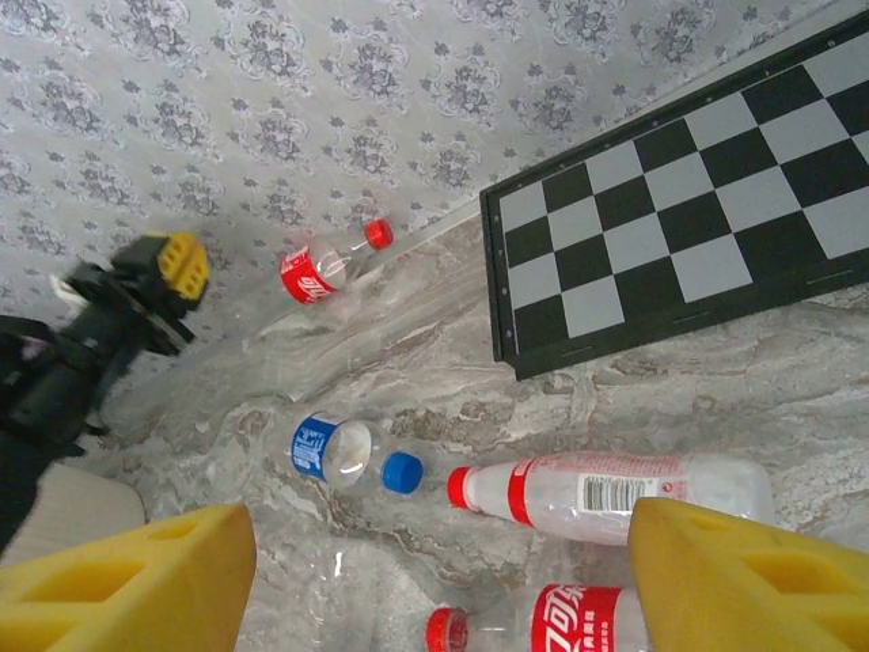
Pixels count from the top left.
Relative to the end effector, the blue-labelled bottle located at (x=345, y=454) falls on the left.
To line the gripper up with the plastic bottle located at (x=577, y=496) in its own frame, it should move 0.082 m right and 0.149 m down.
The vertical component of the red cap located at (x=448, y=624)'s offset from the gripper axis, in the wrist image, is 0.239 m down.
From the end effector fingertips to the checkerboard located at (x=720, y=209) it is 0.343 m.
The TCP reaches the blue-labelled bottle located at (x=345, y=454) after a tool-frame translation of 0.074 m left, 0.205 m down and 0.276 m forward.
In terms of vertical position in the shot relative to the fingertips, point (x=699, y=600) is further down.
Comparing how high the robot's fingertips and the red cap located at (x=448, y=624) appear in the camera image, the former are higher.
